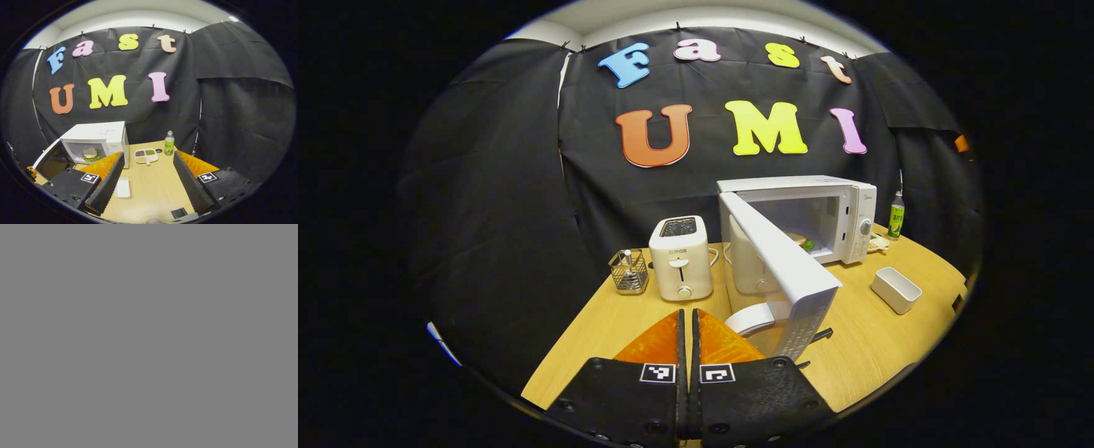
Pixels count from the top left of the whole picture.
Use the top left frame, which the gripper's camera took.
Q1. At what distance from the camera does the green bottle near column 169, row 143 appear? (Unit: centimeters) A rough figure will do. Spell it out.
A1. Sixty-one centimetres.

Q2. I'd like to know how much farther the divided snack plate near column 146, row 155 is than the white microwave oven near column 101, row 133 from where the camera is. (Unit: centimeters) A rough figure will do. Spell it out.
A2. Fourteen centimetres.

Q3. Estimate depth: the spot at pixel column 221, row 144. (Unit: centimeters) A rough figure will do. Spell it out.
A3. Sixty-nine centimetres.

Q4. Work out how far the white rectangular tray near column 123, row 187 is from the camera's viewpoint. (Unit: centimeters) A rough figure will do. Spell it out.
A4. Thirty-five centimetres.

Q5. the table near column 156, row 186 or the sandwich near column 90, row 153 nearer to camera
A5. The table.

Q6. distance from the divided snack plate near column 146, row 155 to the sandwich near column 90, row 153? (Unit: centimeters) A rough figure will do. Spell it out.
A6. Forty centimetres.

